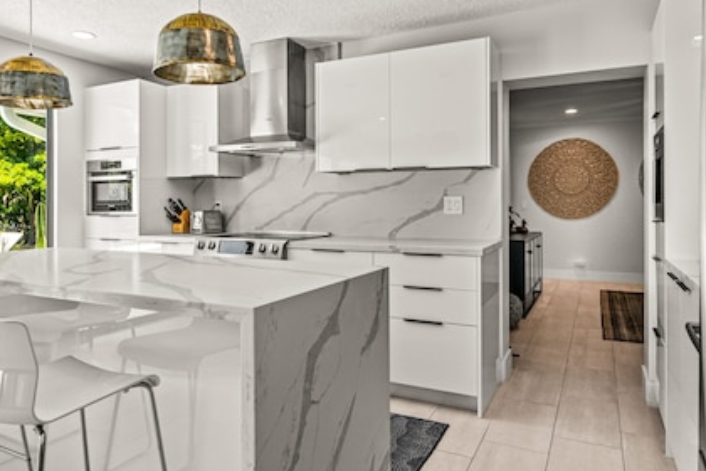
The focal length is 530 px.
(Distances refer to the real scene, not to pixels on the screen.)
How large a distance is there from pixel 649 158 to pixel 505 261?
1052mm

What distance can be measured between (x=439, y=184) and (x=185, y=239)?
1874mm

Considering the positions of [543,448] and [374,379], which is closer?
[374,379]

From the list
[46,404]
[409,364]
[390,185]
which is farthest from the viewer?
[390,185]

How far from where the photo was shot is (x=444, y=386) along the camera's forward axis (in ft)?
9.92

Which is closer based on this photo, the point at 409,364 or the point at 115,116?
the point at 409,364

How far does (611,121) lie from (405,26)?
4.63m

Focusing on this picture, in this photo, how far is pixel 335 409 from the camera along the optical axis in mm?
1652

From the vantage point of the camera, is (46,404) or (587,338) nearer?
(46,404)

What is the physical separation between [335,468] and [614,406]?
2.03 m

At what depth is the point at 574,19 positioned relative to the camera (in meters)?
3.26

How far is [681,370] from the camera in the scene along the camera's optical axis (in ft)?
6.82

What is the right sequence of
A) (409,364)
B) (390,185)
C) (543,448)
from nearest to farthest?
(543,448) → (409,364) → (390,185)

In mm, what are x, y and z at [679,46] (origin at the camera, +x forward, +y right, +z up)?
(2519, 1544, 900)

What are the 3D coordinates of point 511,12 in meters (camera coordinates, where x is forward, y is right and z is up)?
(3.37, 1.02, 1.44)

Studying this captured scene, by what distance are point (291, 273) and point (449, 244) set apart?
61.0 inches

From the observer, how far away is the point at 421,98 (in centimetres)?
329

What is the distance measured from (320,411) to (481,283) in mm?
1584

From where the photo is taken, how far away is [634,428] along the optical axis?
9.07 feet

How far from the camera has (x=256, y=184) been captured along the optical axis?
4379 millimetres

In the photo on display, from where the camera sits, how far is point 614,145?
23.2 feet

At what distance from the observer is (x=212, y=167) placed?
4.14m

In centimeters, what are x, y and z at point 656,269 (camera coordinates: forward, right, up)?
(300, 166, -18)
